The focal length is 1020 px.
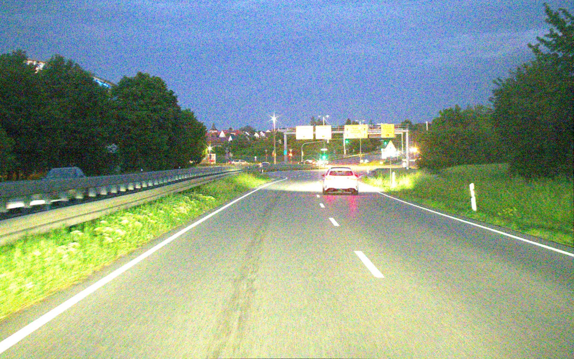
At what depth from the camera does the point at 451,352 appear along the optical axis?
8.46 m

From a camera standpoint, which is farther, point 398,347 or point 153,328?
point 153,328

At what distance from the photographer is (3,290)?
401 inches

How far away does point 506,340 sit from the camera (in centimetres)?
895

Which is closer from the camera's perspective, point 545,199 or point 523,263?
point 523,263

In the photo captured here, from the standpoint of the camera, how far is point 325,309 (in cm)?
1069

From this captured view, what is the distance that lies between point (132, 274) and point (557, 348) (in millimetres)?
6870

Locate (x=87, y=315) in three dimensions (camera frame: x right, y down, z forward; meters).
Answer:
(-1.96, 1.38, 10.17)

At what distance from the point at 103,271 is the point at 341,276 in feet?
10.8

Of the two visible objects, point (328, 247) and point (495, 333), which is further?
point (328, 247)

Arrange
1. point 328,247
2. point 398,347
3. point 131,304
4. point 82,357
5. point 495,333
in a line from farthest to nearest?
1. point 328,247
2. point 131,304
3. point 495,333
4. point 398,347
5. point 82,357

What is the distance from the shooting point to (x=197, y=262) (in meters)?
15.6

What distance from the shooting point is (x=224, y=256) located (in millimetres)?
16762

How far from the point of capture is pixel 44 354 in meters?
8.14

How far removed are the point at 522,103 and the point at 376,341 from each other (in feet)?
157

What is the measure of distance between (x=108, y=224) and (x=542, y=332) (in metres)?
9.87

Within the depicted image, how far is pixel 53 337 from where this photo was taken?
352 inches

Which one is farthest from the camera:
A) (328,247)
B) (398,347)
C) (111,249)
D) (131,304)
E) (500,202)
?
(500,202)

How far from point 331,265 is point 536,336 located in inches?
253

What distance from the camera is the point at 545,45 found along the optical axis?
4959 centimetres

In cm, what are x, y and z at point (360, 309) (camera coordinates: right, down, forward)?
(79, 139, 1070)

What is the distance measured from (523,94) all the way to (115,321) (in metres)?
49.2

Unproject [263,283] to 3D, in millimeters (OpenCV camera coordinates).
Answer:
(-272, 1353, 12954)
